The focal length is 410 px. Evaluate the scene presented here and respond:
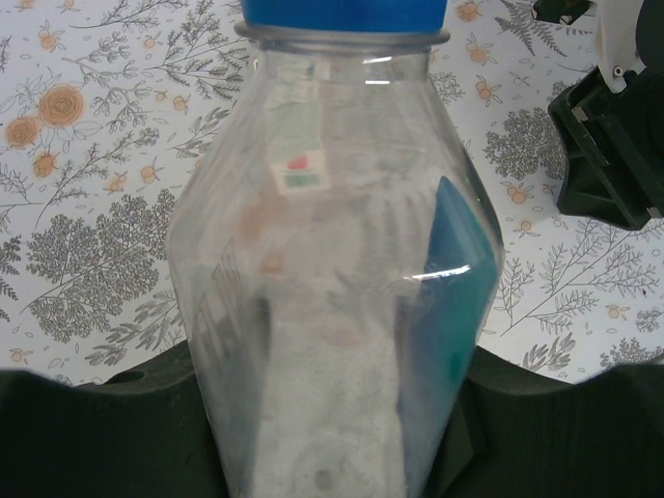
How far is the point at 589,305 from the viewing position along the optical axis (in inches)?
12.75

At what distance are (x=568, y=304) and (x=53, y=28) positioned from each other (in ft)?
1.688

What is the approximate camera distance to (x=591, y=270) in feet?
1.077

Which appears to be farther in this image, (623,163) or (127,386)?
(623,163)

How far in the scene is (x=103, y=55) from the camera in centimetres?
36.7

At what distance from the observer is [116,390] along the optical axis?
6.4 centimetres

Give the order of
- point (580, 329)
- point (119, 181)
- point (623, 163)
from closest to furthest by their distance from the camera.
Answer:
point (623, 163) → point (580, 329) → point (119, 181)

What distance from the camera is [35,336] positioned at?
33.0 cm

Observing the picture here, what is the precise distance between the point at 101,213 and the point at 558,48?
16.79 inches

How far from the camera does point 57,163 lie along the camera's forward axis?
35.3 centimetres

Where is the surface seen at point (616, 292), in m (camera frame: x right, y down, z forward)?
(0.233, 0.034, 0.325)

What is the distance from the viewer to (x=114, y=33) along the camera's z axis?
0.371 meters

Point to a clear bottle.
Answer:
(332, 259)

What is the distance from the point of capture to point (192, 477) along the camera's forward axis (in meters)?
0.075

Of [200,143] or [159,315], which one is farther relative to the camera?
[200,143]

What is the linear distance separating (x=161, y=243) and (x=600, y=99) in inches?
12.77

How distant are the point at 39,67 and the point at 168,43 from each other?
0.392 feet

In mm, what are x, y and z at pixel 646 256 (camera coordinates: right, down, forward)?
(261, 6, 329)
